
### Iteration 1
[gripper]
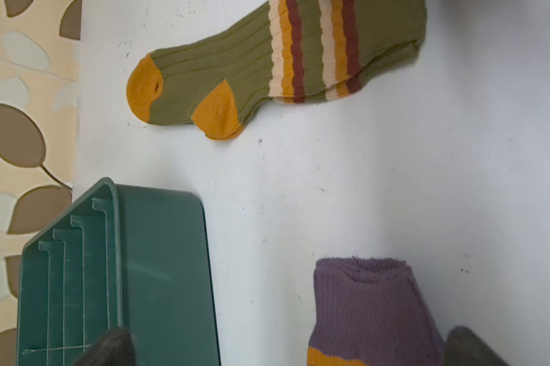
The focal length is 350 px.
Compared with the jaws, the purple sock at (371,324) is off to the right.
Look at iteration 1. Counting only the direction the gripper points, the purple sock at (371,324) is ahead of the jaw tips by 65 millimetres.

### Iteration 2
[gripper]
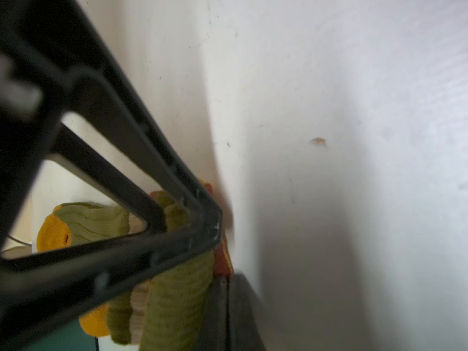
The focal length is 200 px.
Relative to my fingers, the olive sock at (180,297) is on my left.
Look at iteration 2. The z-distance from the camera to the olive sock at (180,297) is 78 millimetres.
